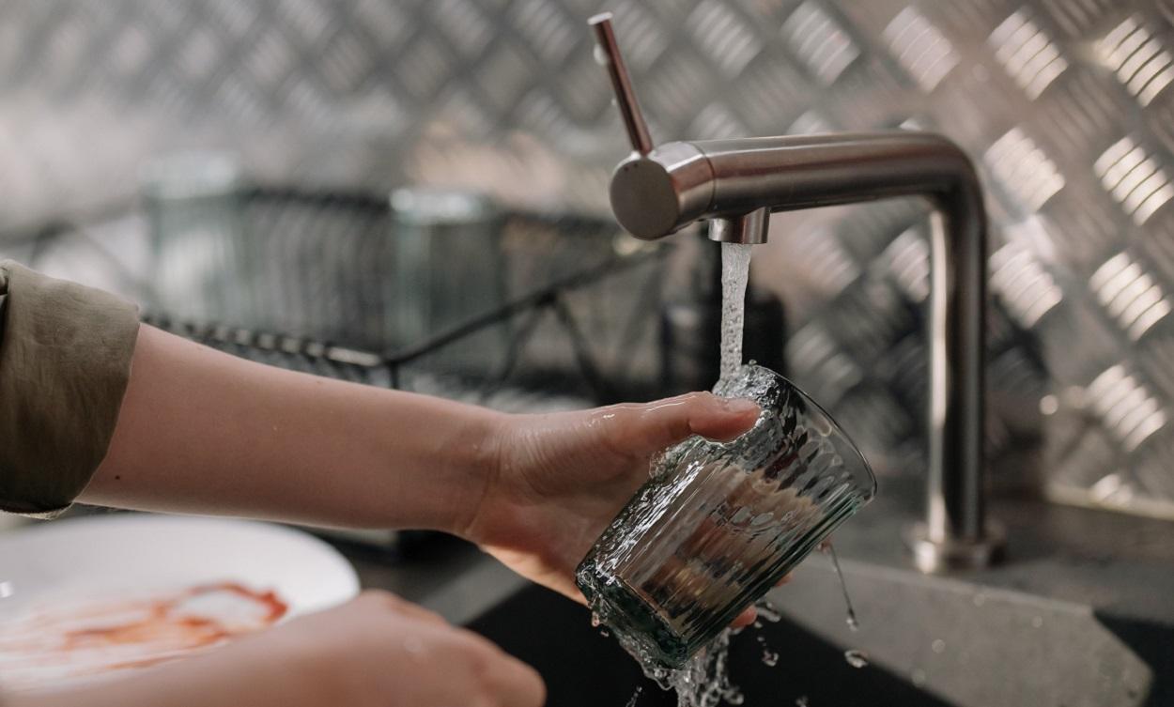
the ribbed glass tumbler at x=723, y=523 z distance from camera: 52 cm
